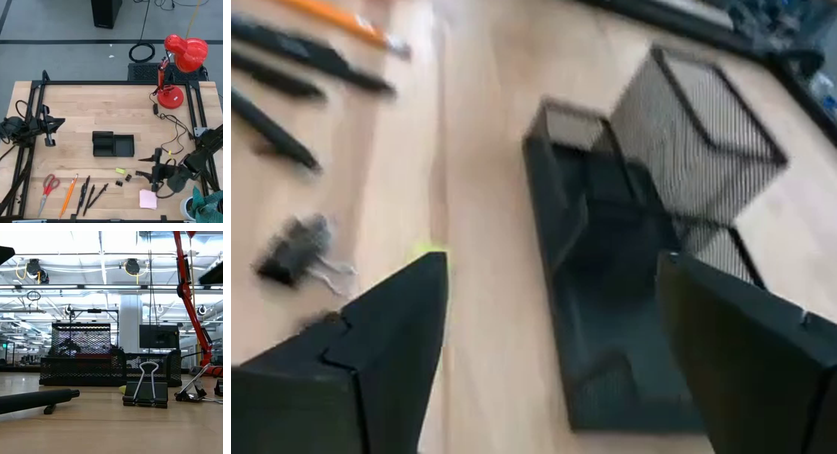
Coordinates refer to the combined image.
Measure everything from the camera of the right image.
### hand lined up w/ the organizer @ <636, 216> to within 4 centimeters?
no

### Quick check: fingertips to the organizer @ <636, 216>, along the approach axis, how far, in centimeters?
The organizer @ <636, 216>: 14.8 centimeters.

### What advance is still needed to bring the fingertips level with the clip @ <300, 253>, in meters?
Roughly 0.094 meters.

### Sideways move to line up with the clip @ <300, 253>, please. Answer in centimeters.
For the clip @ <300, 253>: 10.1 centimeters left.

